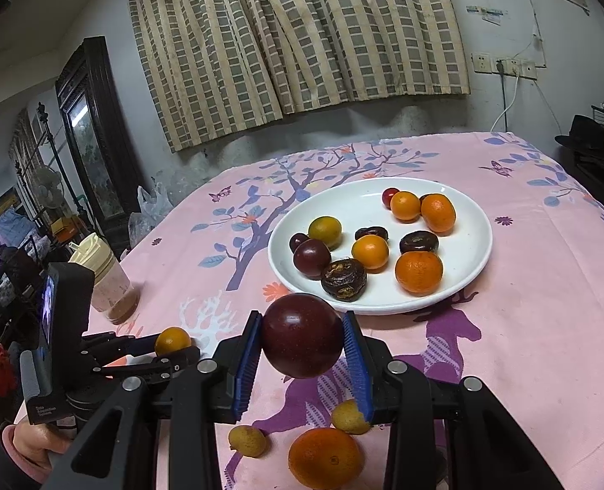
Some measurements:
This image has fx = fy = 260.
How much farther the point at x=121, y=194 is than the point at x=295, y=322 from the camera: 47.1 inches.
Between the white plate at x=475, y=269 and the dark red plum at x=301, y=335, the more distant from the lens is the white plate.
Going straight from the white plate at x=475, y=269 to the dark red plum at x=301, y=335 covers 6.5 inches.
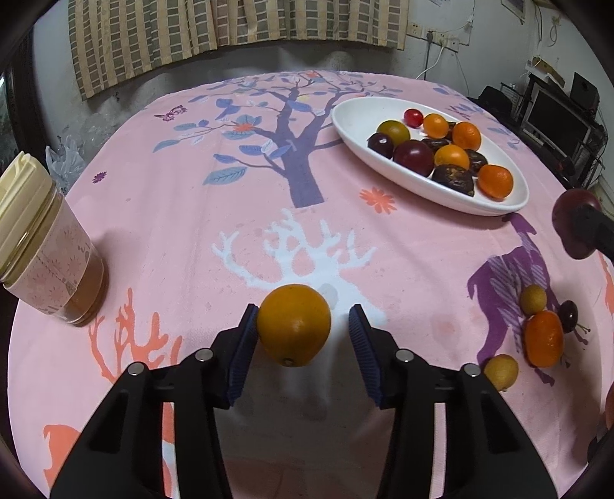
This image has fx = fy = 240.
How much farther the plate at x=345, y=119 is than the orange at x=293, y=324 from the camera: 5.8 inches.
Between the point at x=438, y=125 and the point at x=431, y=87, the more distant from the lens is the point at x=431, y=87.
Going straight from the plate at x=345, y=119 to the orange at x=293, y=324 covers 9.7 inches.
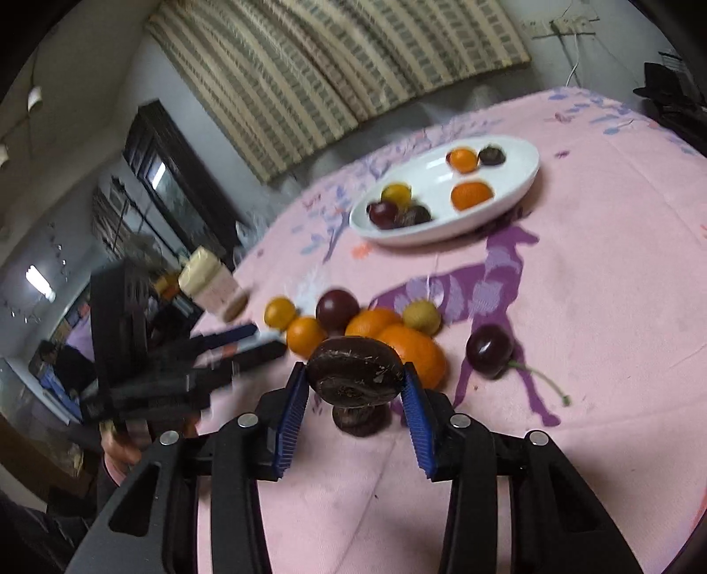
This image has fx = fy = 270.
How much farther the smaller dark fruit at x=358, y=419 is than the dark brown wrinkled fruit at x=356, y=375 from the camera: 1.6 inches.
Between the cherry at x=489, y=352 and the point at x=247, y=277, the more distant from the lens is the point at x=247, y=277.
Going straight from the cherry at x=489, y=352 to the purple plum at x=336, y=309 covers 5.1 inches.
